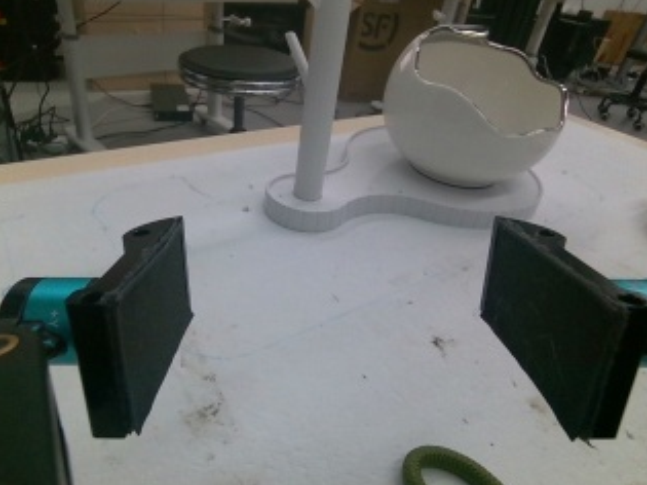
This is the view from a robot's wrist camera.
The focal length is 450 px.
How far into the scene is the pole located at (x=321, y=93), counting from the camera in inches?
10.7 inches.
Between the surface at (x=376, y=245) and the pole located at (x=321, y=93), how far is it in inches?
4.1 inches.
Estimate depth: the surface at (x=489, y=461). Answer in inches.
7.2 inches.
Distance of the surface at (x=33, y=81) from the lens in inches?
87.5 inches.
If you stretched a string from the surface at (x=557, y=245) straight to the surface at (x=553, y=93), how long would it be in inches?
12.7 inches.
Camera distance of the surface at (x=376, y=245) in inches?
11.8 inches.
